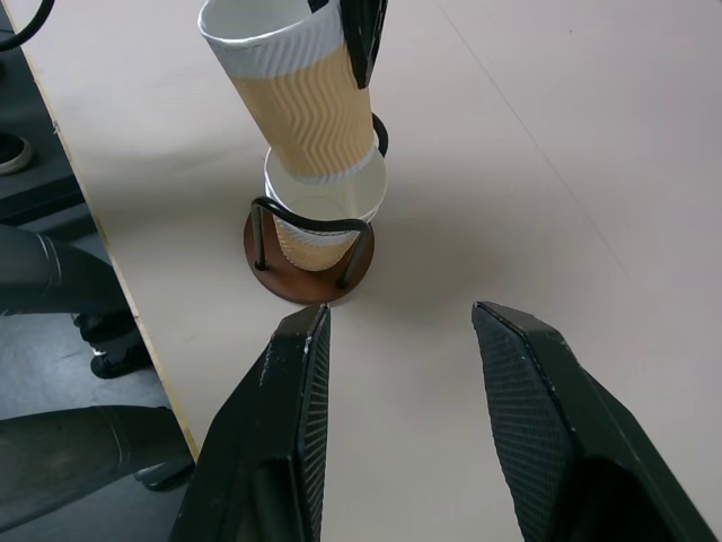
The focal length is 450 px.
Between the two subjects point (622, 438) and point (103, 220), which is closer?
point (622, 438)

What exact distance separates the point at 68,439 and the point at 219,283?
255mm

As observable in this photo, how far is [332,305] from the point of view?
0.34 metres

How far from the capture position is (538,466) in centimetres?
6.7

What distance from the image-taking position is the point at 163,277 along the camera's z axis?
0.33 m

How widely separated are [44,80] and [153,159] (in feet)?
0.39

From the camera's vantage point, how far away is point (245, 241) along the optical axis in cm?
34.8

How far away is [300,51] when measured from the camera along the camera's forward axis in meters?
0.16

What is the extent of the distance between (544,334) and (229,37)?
0.17 metres

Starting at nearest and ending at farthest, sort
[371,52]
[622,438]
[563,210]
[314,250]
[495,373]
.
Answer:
[622,438]
[495,373]
[371,52]
[314,250]
[563,210]

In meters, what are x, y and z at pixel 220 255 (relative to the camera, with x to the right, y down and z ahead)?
(-0.104, -0.012, 0.345)

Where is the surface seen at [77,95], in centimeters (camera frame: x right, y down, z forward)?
(-23.4, -14.8, 37.2)

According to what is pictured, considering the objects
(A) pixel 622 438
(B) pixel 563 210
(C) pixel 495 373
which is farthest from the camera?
(B) pixel 563 210

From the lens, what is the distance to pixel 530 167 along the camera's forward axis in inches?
16.96

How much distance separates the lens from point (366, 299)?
34.8 cm

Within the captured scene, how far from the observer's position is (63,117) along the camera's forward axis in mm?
362

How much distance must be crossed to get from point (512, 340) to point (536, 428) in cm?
1.6

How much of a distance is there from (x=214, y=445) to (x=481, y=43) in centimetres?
51.4

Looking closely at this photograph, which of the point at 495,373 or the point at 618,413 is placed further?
the point at 495,373

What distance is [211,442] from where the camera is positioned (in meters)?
0.06

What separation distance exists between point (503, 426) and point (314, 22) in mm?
144

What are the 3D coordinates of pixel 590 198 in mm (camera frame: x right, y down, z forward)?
(228, -71, 430)

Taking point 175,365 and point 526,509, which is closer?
point 526,509
